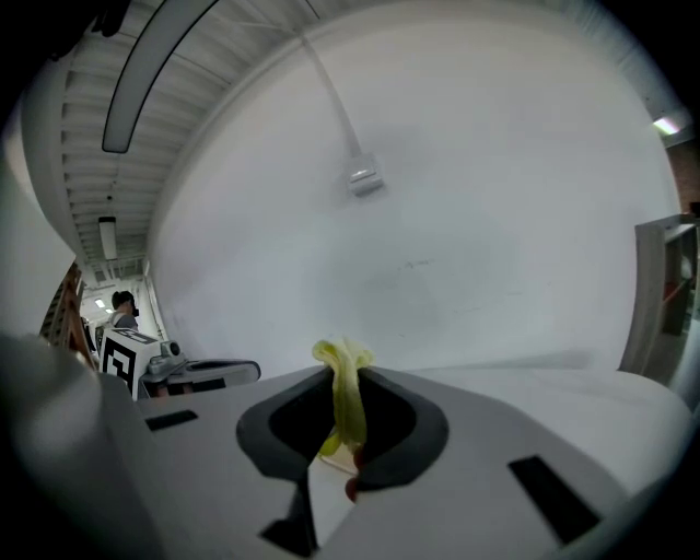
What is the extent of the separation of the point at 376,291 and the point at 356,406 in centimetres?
37.7

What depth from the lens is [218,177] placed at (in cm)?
61.6

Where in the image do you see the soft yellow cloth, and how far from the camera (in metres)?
(346, 388), 0.086 metres

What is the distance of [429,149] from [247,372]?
57.7 cm

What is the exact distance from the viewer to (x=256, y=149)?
51.2cm

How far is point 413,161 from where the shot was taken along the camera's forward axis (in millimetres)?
354

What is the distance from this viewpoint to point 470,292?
0.36 m

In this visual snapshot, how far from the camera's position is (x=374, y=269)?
44.3 centimetres

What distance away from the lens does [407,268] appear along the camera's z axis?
41.2 cm

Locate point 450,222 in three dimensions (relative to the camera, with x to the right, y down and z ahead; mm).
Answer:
(247, -145, 355)

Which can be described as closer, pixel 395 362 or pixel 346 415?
pixel 346 415

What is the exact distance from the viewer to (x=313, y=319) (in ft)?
1.78

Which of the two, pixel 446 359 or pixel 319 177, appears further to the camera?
pixel 319 177

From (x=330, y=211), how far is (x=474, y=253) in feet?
1.31

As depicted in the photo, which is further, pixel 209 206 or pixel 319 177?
pixel 209 206

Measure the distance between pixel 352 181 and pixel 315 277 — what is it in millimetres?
298

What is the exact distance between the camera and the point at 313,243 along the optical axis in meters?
0.49

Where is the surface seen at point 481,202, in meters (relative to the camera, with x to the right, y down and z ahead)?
(0.324, -0.193, 0.317)
